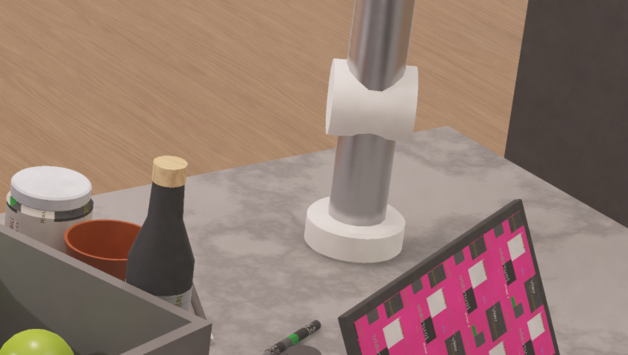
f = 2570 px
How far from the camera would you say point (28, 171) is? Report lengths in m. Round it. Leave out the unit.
2.5
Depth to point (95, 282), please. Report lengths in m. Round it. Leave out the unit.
2.3
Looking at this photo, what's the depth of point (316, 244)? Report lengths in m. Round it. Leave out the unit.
2.7
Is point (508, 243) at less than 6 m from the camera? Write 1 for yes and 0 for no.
1
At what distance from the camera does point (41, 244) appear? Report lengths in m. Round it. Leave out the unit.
2.3
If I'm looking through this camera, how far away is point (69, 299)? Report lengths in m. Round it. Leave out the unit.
2.3
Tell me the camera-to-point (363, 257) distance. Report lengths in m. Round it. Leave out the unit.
2.6
